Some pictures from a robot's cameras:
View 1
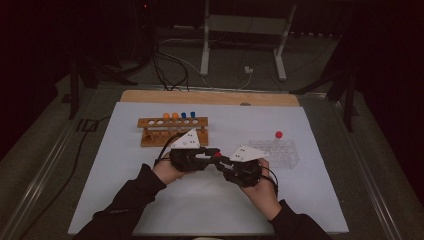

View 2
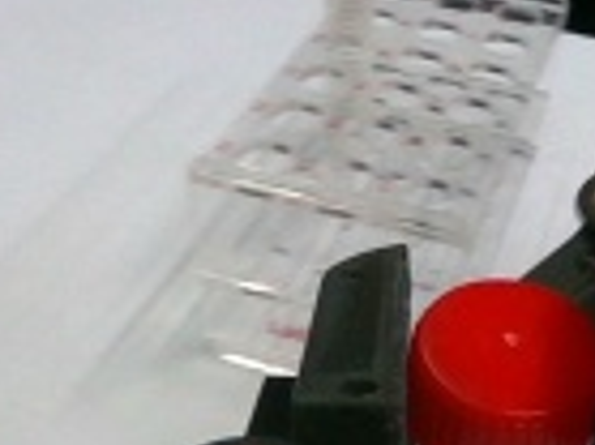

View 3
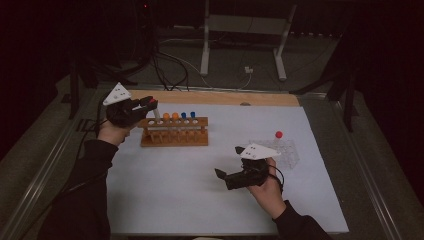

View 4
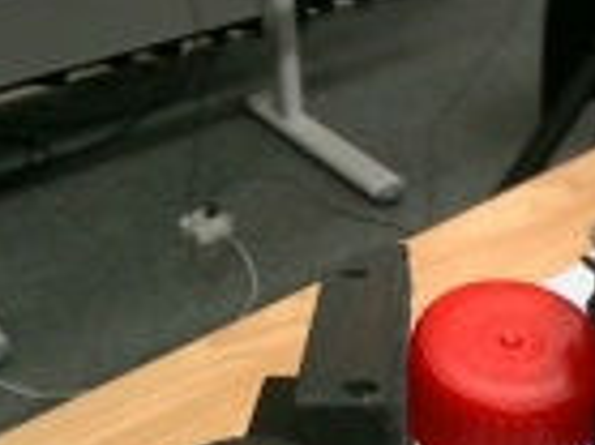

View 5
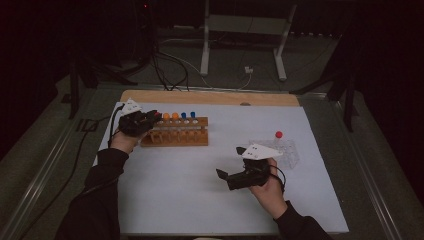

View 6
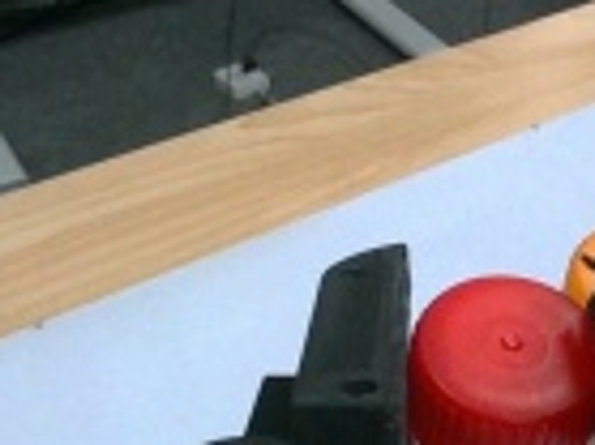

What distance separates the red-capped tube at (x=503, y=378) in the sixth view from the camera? 85 mm
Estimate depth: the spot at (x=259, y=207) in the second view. 366 mm
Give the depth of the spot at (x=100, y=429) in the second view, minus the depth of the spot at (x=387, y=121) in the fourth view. -1720 mm
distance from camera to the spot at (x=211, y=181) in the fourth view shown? 1851 mm
